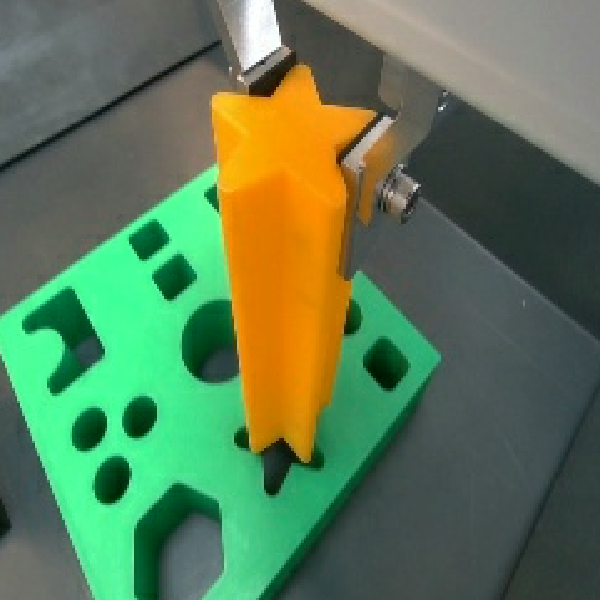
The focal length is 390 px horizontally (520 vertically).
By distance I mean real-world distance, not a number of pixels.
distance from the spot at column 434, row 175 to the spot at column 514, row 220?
8.1 cm

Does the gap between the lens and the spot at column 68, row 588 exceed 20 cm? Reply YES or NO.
YES

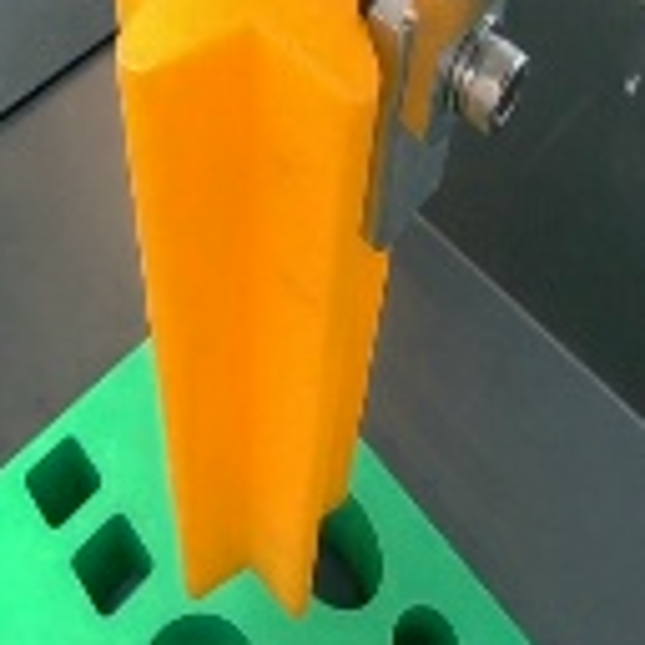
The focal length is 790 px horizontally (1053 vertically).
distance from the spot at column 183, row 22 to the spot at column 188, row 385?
6.0 cm

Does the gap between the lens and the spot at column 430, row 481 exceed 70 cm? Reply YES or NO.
NO

